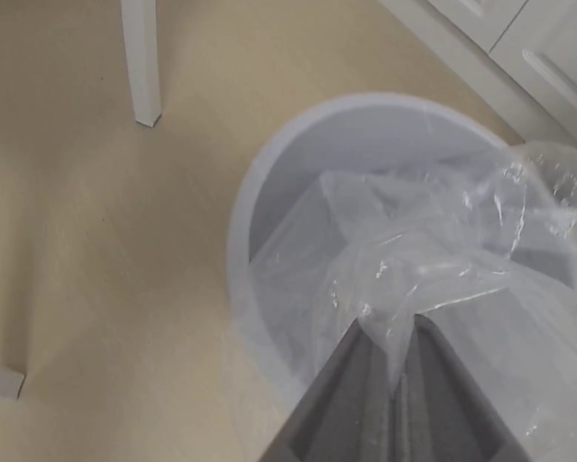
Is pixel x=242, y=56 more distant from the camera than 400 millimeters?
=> Yes.
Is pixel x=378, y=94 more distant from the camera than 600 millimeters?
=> No.
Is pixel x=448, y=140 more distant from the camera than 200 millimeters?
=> Yes.
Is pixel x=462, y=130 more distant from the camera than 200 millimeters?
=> Yes.
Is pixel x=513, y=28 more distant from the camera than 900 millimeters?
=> No.
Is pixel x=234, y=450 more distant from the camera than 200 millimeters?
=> Yes.
